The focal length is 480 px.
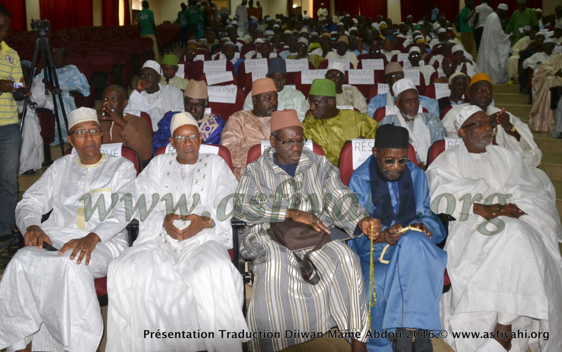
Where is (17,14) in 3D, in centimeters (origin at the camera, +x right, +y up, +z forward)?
(-1041, 639, 1878)

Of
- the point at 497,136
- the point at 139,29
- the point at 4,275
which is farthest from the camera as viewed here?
the point at 139,29

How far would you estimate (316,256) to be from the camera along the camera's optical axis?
2.71 meters

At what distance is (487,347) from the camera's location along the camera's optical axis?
2125mm

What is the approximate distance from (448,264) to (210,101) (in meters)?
3.52

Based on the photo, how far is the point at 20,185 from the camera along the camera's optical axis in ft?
16.5

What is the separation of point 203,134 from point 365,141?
151 cm

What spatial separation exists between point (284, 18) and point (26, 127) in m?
14.9

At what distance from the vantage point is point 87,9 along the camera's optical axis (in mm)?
22484

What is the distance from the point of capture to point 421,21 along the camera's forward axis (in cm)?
1833

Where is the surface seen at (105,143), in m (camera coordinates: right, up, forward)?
(-1.42, 0.26, 3.85)

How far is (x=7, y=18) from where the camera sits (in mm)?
3740

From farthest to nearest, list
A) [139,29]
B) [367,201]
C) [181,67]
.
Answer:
[139,29] > [181,67] > [367,201]

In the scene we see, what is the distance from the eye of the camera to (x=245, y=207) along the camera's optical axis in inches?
110

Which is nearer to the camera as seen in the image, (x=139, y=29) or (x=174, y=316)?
(x=174, y=316)

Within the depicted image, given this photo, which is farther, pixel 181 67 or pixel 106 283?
pixel 181 67

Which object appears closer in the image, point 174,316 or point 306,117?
point 174,316

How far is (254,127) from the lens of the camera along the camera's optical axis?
4156 mm

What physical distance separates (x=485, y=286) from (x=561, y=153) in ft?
12.6

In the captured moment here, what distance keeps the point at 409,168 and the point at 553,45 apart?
7.09 metres

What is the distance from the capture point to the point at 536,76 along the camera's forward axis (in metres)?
7.04

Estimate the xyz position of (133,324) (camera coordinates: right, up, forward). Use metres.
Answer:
(-0.79, -0.80, 2.56)

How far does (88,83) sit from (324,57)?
195 inches
